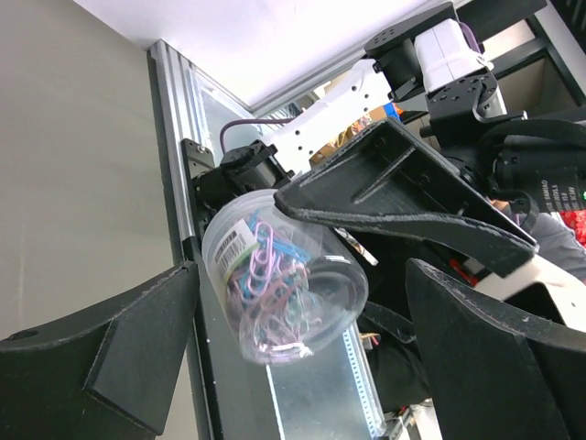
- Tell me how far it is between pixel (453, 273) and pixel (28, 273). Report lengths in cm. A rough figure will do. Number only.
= 35
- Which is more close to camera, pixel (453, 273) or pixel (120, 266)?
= pixel (453, 273)
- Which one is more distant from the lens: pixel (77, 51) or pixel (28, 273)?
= pixel (77, 51)
